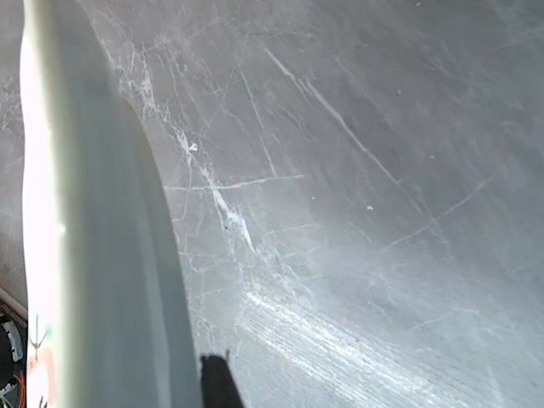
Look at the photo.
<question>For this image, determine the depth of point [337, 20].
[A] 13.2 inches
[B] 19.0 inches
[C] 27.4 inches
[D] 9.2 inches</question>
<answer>A</answer>
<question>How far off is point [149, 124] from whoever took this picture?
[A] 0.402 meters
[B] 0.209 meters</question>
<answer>A</answer>
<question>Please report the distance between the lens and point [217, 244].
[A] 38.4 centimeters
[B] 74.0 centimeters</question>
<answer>A</answer>
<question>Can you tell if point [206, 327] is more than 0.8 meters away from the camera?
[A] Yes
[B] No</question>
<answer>B</answer>
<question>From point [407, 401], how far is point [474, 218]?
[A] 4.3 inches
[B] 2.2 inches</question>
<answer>A</answer>
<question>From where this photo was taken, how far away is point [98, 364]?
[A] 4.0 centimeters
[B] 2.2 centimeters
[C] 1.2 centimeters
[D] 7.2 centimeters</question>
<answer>D</answer>
